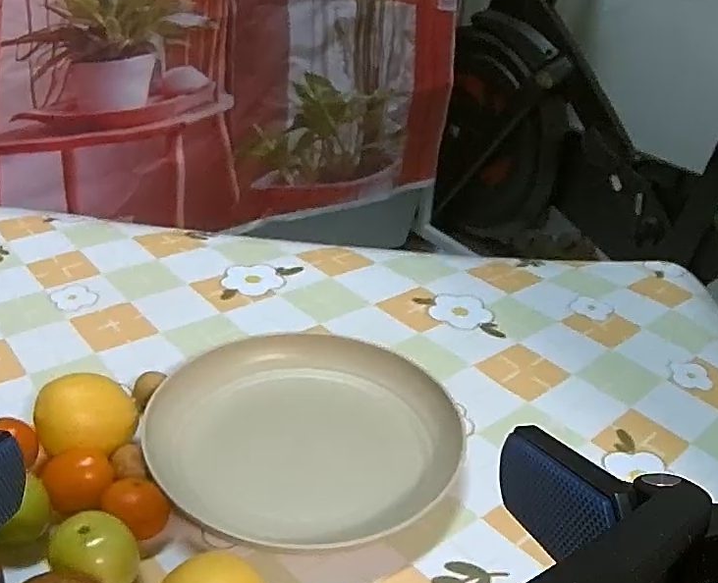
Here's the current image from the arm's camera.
<question>In terms of distance from the camera, does pixel (625, 93) exceed pixel (143, 154)? Reply YES or NO.</question>
<answer>YES</answer>
<question>Pixel (481, 363) closer than 40 centimetres to the lens? Reply YES or NO.</question>
<answer>NO</answer>
<question>Is the distance from the camera to pixel (150, 291) smaller than the distance from the camera to pixel (60, 491)? Reply YES or NO.</question>
<answer>NO</answer>
<question>Of pixel (328, 183) and pixel (143, 236), is the latter farther from the camera? Reply YES or NO.</question>
<answer>NO</answer>
